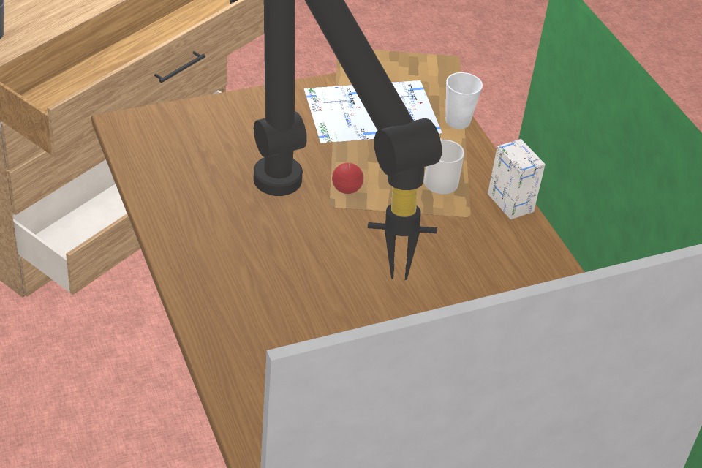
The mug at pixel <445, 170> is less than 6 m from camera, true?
Yes.
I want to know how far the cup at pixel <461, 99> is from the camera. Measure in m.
Approx. 3.00 m.
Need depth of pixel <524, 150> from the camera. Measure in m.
Approx. 2.81 m.
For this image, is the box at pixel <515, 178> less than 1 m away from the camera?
No.
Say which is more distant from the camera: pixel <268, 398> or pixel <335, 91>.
Pixel <335, 91>.
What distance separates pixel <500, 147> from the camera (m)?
Approx. 2.81 m.
